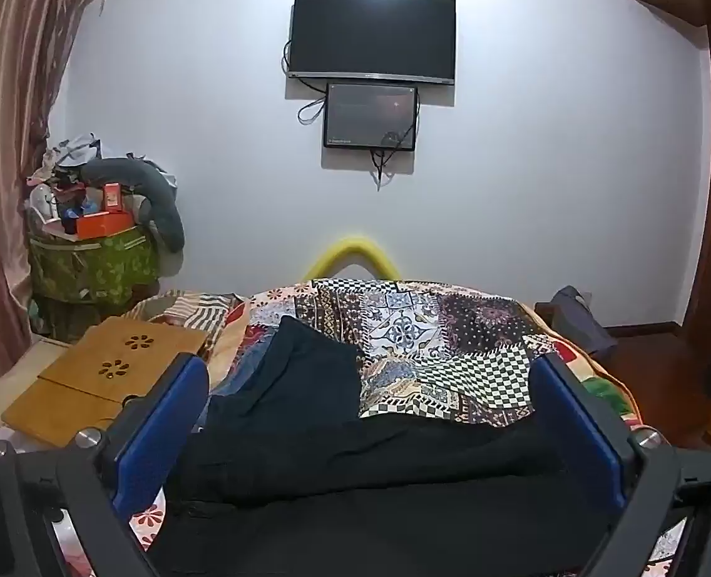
### I'd like the distance from the camera to the point at (x=137, y=413). Use metres.
0.09 m

### If you stretched a string from the point at (x=250, y=15) straight to the point at (x=137, y=413), how long would it be? Use metres.
1.89 m

### Let me check the distance from the point at (x=359, y=15) to the point at (x=680, y=107). Use metres.
1.91 m

### What's the camera's distance to the point at (x=359, y=15)? Use metres.
1.35 m

### Checking: how far is the point at (x=250, y=15) from my camera right now? Use metres.
1.40 m

### I'd like the distance from the camera to the point at (x=531, y=189). Use metres.
1.66 m

### What's the z-distance of the point at (x=405, y=180) from the camera? Use metres.
1.67 m

### Range to the point at (x=41, y=243)? Use metres.
1.31 m

